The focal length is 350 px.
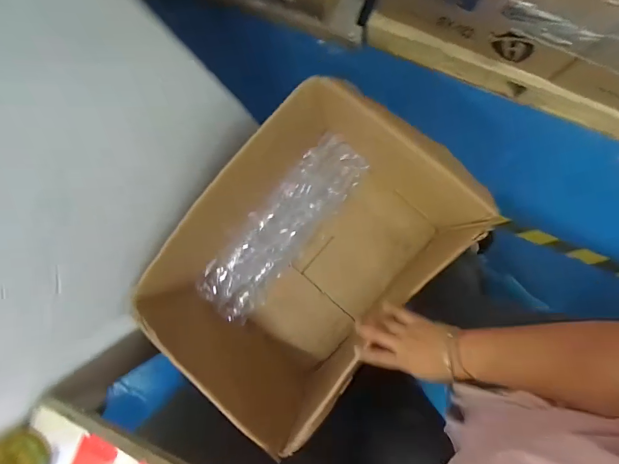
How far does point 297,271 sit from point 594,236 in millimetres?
1130

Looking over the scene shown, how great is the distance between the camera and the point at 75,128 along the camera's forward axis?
41.1 cm

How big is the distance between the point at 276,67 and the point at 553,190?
3.879 ft

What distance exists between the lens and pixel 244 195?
2.550 feet

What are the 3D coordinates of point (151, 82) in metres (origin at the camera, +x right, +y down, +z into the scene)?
(-0.256, -0.244, 0.567)

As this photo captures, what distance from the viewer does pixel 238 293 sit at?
2.696ft

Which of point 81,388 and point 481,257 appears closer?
point 81,388

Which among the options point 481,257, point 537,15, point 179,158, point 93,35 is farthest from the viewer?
point 481,257

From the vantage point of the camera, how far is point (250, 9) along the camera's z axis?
4.125ft

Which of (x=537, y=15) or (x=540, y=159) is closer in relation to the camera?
(x=537, y=15)

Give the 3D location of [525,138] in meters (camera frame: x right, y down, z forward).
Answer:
(0.762, -0.329, 1.227)

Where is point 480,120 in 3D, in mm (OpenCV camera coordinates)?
(634, -415, 1293)

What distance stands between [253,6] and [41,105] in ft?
3.573

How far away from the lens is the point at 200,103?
666 mm

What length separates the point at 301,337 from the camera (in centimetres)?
84.6

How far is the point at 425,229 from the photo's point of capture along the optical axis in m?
0.835

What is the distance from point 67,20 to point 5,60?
0.139 m

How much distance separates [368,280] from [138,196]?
0.563 meters

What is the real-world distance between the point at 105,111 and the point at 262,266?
1.500 feet

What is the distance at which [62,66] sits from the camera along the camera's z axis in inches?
16.48

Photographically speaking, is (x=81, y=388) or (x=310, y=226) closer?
(x=81, y=388)

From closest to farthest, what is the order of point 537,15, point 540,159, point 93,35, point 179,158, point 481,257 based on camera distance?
1. point 93,35
2. point 179,158
3. point 537,15
4. point 481,257
5. point 540,159

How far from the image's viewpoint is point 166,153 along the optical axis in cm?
59.2
